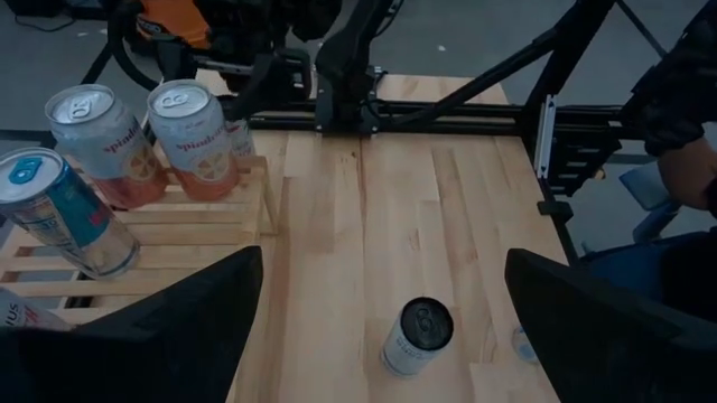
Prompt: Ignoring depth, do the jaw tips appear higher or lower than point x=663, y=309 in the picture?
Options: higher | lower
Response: higher

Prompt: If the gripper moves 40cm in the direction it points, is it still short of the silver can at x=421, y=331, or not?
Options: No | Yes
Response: No

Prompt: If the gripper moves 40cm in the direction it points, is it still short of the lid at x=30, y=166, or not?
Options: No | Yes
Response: No

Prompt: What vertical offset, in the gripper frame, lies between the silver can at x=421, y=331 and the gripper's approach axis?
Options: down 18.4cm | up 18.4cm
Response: down 18.4cm

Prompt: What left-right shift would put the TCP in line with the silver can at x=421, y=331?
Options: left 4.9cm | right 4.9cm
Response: right 4.9cm

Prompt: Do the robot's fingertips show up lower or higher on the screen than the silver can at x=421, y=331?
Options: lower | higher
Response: higher

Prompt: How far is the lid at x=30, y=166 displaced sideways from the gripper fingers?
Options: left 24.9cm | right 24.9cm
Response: left 24.9cm

